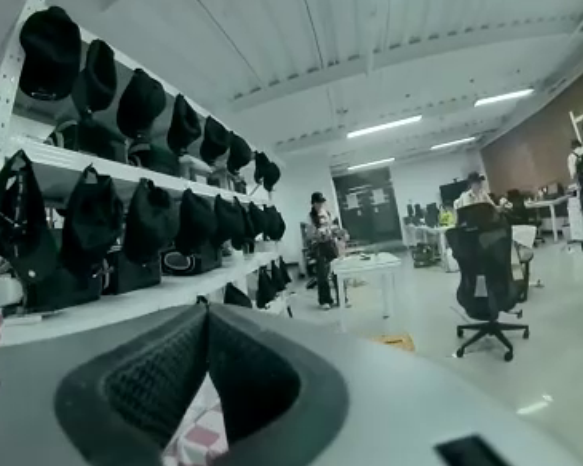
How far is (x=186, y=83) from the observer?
6.722 ft

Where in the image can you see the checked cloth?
(194, 455)

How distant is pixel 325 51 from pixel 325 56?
0.09 metres

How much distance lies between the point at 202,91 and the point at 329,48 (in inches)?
58.14

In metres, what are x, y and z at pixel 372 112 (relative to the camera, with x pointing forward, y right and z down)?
(3.848, 1.462, -1.928)

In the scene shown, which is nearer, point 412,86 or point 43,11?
point 43,11

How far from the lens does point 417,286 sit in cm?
375.4

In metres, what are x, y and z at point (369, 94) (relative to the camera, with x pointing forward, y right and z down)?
(3.244, 1.240, -1.909)

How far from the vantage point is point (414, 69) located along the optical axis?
269.9cm

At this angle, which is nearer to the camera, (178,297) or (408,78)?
(178,297)

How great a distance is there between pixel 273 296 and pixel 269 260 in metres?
0.31

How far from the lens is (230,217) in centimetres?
105.0

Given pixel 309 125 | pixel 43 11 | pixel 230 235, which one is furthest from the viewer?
pixel 309 125

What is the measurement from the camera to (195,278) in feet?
3.43

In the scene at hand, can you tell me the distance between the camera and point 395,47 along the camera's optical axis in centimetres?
223.6

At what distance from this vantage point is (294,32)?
1.78 meters

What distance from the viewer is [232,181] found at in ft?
5.13

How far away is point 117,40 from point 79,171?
175.1 centimetres
